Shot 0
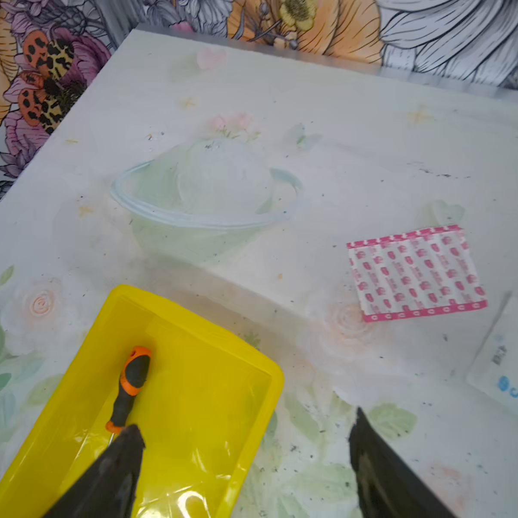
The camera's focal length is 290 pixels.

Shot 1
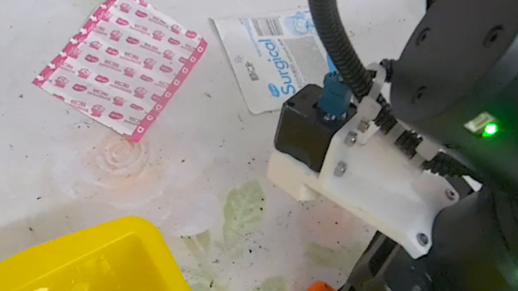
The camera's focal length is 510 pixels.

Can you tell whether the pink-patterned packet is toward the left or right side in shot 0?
right

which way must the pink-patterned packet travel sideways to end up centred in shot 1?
right

